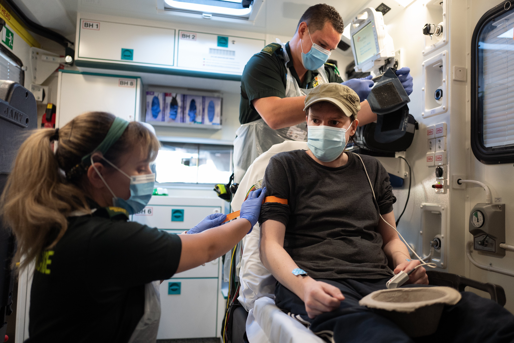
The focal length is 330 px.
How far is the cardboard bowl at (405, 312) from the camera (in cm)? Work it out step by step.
Edge pixels: (359, 301), (461, 298)
True span ≈ 28.0 cm
Span in pixels = √((461 − 359)² + (301 − 298)²) = 102 px
Distance from the camera = focal length × true span / span in pixels = 330 × 28.0 / 102 = 90.6 cm
